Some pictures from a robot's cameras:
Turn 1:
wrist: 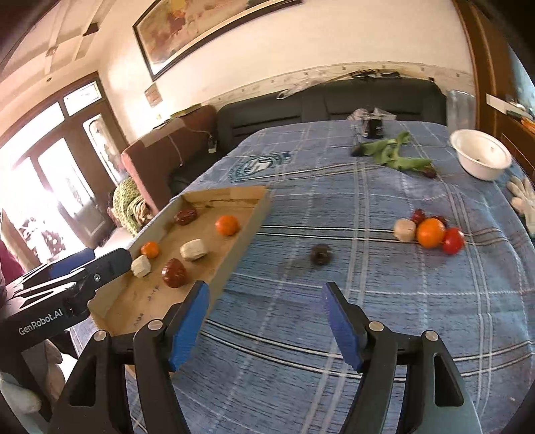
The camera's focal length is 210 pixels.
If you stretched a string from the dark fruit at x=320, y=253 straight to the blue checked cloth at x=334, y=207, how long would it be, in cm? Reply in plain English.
It comes to 10.0 centimeters.
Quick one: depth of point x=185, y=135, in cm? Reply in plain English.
Depth: 149.6 centimeters.
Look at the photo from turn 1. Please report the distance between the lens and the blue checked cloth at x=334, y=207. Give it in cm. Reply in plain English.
28.4 centimeters.
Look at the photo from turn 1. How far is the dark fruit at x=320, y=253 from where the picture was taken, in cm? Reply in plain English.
Its depth is about 21.3 centimeters.
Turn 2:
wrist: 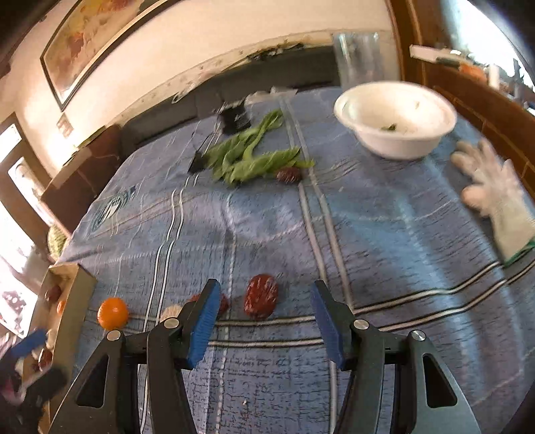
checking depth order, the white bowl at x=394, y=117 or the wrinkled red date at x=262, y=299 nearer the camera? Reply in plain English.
The wrinkled red date is the nearer one.
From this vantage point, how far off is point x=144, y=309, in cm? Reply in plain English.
Maybe 16.2 centimeters.
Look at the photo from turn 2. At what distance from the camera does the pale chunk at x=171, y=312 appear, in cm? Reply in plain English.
13.4 centimeters.
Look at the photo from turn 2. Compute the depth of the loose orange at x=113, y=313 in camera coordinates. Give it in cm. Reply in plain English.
About 14.3 centimeters from the camera.
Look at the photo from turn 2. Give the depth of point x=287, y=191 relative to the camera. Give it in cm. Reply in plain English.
Estimated at 19.4 centimeters.
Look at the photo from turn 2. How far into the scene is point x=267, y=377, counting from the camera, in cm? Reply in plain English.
10.4 centimeters from the camera.
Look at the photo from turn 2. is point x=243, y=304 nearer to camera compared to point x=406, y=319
no
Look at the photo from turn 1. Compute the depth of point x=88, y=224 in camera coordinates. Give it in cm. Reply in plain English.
229.8 centimeters or so.
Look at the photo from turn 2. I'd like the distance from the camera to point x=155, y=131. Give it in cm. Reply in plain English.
I'd say 119.2 centimeters.
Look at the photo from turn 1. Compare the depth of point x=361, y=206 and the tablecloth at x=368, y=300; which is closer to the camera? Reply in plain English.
The tablecloth at x=368, y=300 is nearer the lens.
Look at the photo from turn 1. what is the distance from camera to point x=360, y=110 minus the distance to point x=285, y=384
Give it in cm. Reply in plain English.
It's 77.7 centimeters deeper.
